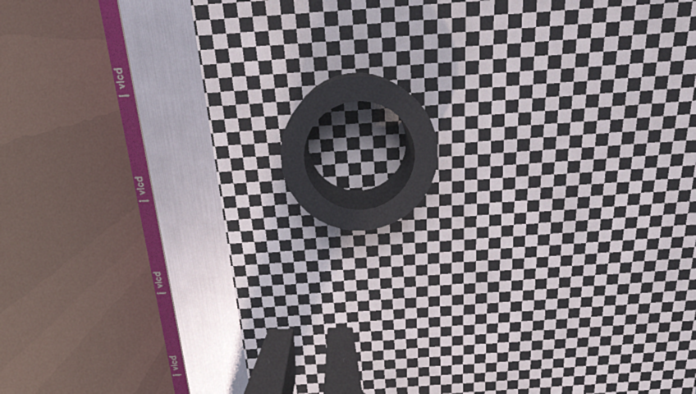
[request] which one is more distant the spot at pixel (463, 98) or the spot at pixel (647, 321)
[reply] spot at pixel (647, 321)
[request] Estimate depth: the spot at pixel (616, 210). In cm, please. Digits only.
[reply] 39.2
[request] Depth-wise, the spot at pixel (382, 327) or the spot at pixel (467, 29): which comes first?
[reply] spot at pixel (467, 29)
[request] From the camera's point of view, is the spot at pixel (136, 203) or the spot at pixel (519, 382) farther away?
[reply] spot at pixel (136, 203)
[request] How far is the spot at pixel (616, 210) located from the spot at pixel (382, 327)? In cm, please. Digits only.
[reply] 21.9
